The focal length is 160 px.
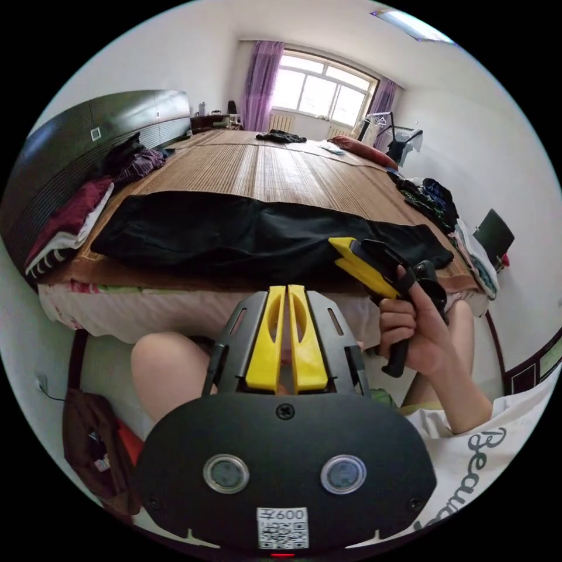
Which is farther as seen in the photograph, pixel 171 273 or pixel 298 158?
pixel 298 158

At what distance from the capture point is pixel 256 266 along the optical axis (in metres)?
0.441

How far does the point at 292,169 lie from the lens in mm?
1013

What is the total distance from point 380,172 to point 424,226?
4.049 ft

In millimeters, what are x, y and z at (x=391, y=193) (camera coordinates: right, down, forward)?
(974, -832, 1146)

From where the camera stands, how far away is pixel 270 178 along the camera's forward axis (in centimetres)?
85.8

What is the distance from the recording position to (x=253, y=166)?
0.949m

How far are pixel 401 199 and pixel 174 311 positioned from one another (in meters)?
1.727

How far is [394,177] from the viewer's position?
56.80 inches

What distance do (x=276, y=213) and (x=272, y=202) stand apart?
0.202 feet

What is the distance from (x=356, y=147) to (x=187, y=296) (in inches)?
114.12

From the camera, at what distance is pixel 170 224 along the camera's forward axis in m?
0.470

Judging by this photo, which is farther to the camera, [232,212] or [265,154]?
[265,154]

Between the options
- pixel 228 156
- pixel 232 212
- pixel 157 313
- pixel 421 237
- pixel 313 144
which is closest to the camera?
pixel 157 313

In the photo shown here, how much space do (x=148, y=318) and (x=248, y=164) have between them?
111.3 cm

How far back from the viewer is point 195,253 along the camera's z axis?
0.426 m

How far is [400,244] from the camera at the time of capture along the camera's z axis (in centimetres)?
67.3

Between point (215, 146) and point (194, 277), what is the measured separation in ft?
5.371

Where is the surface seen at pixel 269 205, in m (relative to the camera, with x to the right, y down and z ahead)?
(-0.053, -0.331, 0.627)

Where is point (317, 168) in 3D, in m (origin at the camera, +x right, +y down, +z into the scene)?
(0.276, -0.946, 1.117)

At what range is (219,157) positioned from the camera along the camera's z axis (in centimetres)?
100.6

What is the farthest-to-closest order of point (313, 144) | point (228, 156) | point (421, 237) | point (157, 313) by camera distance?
point (313, 144) → point (228, 156) → point (421, 237) → point (157, 313)

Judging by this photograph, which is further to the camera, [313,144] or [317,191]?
[313,144]
